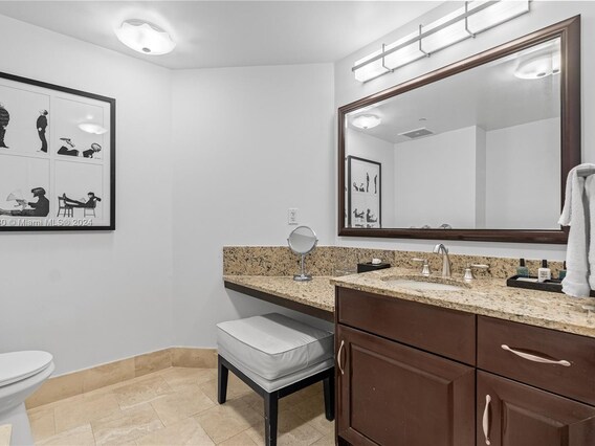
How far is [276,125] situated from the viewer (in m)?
2.33

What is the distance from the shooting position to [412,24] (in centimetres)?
182

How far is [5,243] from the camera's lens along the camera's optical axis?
1793 millimetres

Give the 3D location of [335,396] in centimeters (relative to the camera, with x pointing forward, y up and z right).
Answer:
(149, -81, 18)

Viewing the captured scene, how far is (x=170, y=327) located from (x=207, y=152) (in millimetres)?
1367

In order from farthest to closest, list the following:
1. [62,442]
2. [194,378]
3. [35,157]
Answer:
[194,378] > [35,157] > [62,442]

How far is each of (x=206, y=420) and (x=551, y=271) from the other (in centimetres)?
185

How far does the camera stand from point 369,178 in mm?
2081

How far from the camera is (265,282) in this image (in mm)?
2077

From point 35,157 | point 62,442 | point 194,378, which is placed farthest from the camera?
point 194,378

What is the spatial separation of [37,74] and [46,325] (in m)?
1.51

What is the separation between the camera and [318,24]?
1854 millimetres

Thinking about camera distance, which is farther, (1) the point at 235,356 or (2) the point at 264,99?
(2) the point at 264,99

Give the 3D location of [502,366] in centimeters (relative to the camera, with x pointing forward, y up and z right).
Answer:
(96, -44, 62)

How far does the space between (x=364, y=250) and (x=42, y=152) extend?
207cm

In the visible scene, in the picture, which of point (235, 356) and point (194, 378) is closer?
point (235, 356)

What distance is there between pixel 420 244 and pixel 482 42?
106 cm

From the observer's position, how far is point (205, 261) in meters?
2.38

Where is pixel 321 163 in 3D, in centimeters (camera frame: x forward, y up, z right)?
(229, 43, 17)

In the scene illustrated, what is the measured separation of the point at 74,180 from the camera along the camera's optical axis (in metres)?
1.99

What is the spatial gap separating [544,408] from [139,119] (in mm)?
2607

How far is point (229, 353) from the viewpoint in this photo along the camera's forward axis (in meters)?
1.75

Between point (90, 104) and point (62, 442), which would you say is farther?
point (90, 104)
